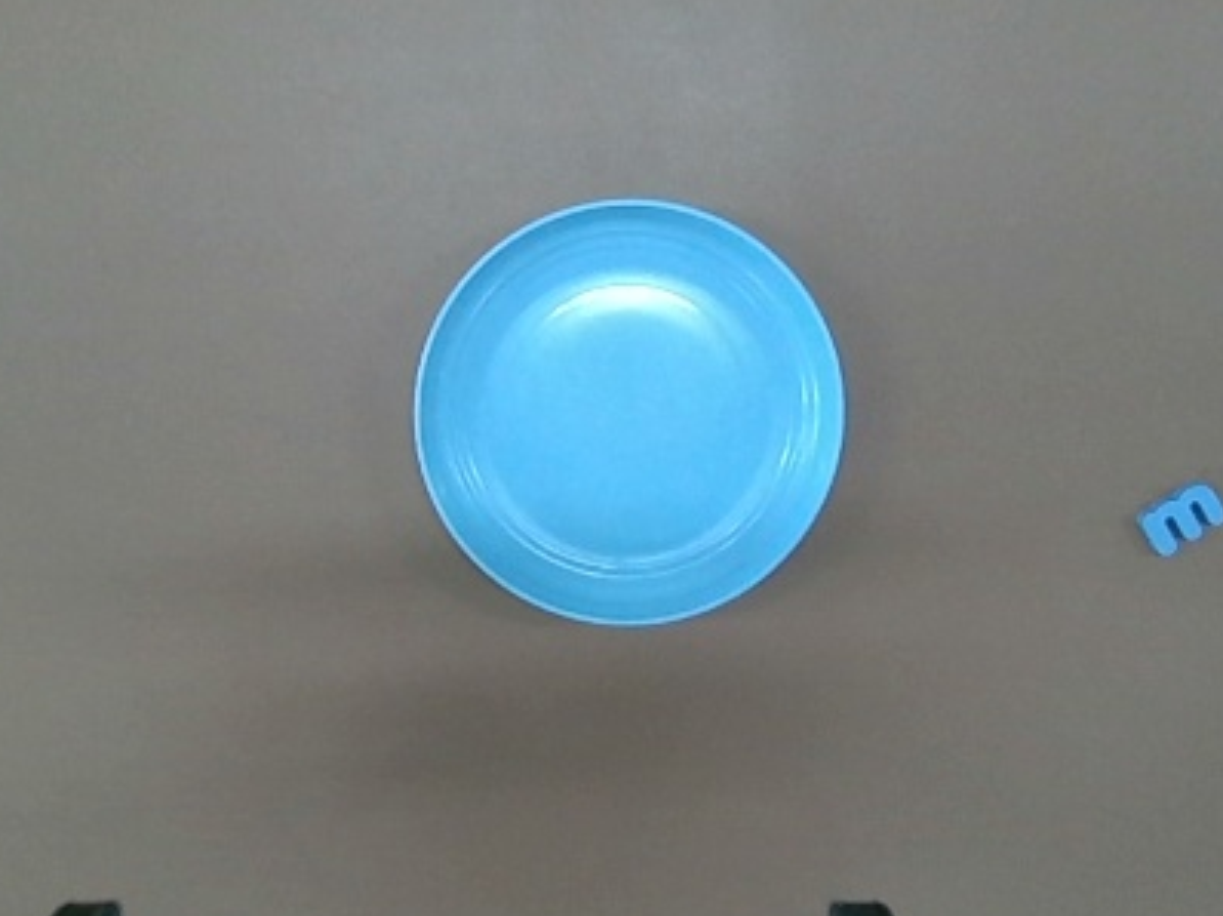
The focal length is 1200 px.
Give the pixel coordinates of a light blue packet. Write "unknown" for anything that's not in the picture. unknown
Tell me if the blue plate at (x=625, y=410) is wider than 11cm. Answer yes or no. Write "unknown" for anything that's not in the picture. yes
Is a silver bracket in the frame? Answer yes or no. no
